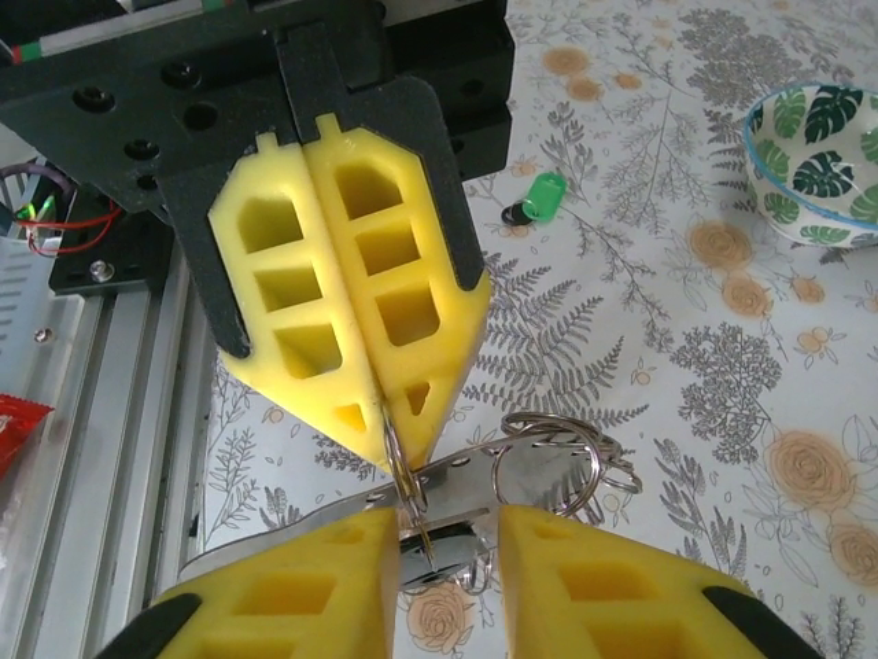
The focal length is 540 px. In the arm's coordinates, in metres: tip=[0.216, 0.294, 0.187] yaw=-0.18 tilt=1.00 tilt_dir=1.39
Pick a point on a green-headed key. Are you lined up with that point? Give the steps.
Green-headed key: at (546, 194)
Going straight down, the gripper lands at: (447, 615)
Error right in the picture ≈ 0.073 m
Error up in the picture ≈ 0.252 m
Picture right, in the arm's axes = (cos(yaw), sin(yaw)) = (cos(-0.18), sin(-0.18)) = (0.984, -0.179)
Picture up, in the arm's axes = (-sin(yaw), cos(yaw)) = (0.179, 0.984)
Move = error right · picture right + error up · picture up = 0.073 · (0.984, -0.179) + 0.252 · (0.179, 0.984) = (0.117, 0.235) m
Target = tip + move = (0.216, 0.294) + (0.117, 0.235) = (0.333, 0.529) m
Length of the move = √(0.117² + 0.235²) = 0.263 m
Lined up (within 0.02 m)? 0.263 ≥ 0.02, so no
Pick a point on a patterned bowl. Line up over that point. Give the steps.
Patterned bowl: at (751, 137)
Going straight down, the gripper lands at: (447, 615)
Error right in the picture ≈ 0.190 m
Error up in the picture ≈ 0.248 m
Picture right, in the arm's axes = (cos(yaw), sin(yaw)) = (cos(-0.18), sin(-0.18)) = (0.984, -0.179)
Picture up, in the arm's axes = (-sin(yaw), cos(yaw)) = (0.179, 0.984)
Move = error right · picture right + error up · picture up = 0.190 · (0.984, -0.179) + 0.248 · (0.179, 0.984) = (0.231, 0.210) m
Target = tip + move = (0.216, 0.294) + (0.231, 0.210) = (0.447, 0.504) m
Length of the move = √(0.231² + 0.210²) = 0.312 m
Lined up to begin with (within 0.02 m)? 0.312 ≥ 0.02, so no
